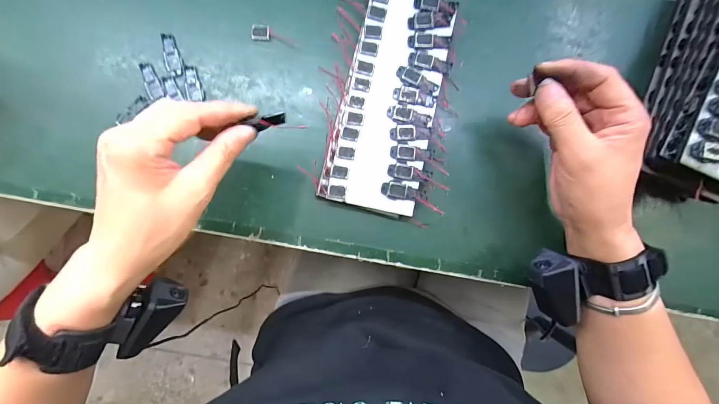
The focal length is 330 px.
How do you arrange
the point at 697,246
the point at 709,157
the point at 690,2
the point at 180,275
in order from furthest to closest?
the point at 180,275 > the point at 697,246 > the point at 690,2 > the point at 709,157

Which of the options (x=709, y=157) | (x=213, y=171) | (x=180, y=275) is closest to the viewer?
(x=213, y=171)

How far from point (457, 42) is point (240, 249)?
0.90 meters

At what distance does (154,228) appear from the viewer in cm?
20.3

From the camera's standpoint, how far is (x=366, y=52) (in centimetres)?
30.3

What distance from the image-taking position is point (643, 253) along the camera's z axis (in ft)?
0.83

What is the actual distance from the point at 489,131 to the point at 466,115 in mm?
27

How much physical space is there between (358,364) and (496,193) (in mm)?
207

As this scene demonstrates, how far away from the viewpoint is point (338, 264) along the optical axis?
447 mm

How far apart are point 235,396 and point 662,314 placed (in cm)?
35.3

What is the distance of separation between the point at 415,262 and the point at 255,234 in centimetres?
15.5

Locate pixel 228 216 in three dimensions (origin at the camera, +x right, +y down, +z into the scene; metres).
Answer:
(-0.124, 0.014, 0.314)

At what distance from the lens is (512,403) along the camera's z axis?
269mm

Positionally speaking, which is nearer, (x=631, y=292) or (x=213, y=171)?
(x=213, y=171)

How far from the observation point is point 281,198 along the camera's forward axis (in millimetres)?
318

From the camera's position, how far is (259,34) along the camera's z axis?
315 mm

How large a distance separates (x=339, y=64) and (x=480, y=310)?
0.39 m

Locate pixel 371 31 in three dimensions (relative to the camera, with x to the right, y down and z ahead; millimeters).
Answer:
(11, -156, 303)

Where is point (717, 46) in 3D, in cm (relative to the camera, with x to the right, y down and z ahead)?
(28.6, -12.5, 26.4)

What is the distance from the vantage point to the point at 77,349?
215 millimetres

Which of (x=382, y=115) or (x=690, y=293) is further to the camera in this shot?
(x=690, y=293)

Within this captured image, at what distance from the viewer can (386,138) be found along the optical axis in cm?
30.4
